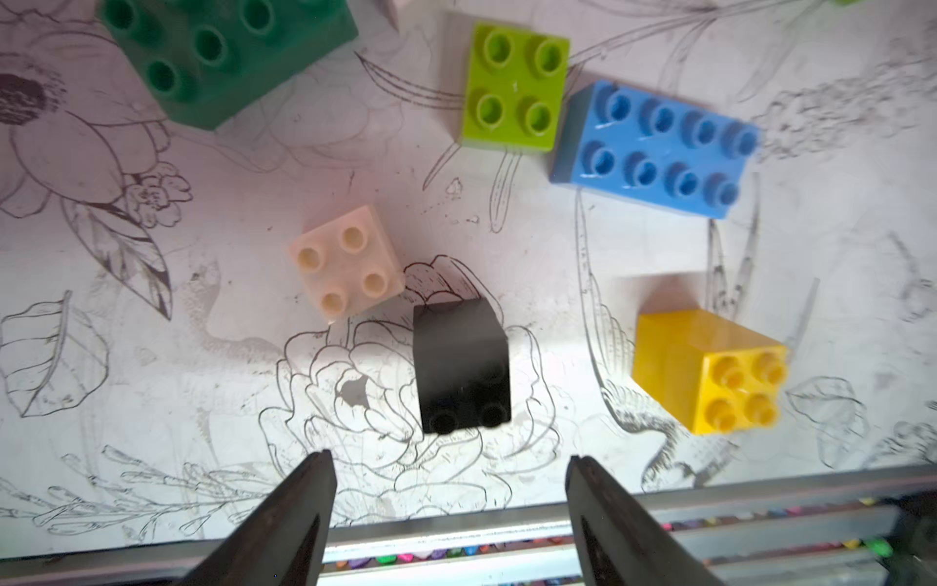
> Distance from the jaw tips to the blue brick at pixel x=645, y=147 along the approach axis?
60 millimetres
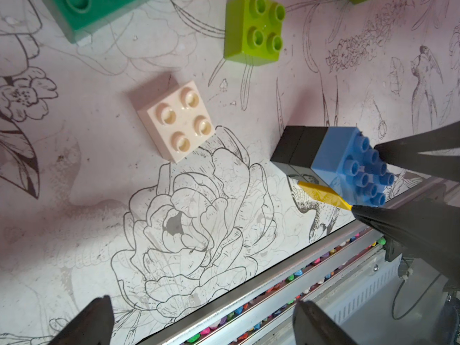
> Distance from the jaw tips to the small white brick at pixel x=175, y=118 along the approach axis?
62 millimetres
